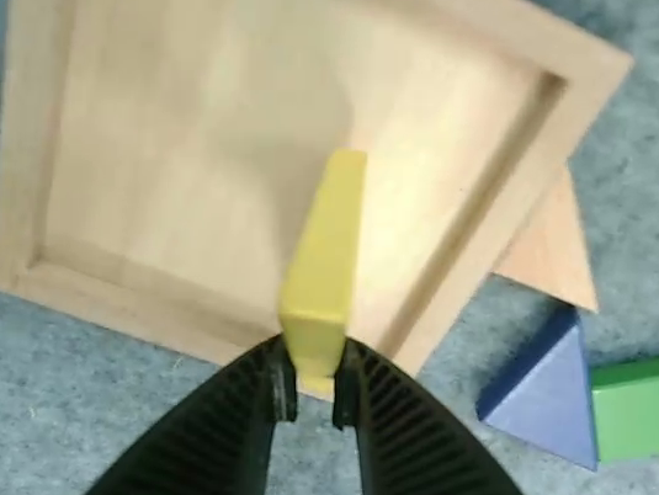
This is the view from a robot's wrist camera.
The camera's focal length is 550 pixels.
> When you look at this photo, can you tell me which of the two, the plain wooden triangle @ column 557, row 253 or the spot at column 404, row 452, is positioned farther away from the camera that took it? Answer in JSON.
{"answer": "plain wooden triangle @ column 557, row 253"}
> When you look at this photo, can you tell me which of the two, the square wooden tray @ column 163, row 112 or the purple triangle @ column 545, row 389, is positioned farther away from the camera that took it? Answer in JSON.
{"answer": "purple triangle"}
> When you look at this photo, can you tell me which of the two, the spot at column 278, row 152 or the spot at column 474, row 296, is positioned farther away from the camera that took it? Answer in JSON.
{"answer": "spot at column 474, row 296"}
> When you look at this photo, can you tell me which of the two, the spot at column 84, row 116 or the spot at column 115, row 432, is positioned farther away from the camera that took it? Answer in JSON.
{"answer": "spot at column 115, row 432"}
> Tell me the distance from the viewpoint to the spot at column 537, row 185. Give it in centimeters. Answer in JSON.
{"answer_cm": 13.1}
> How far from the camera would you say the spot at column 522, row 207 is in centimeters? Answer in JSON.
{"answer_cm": 13.4}
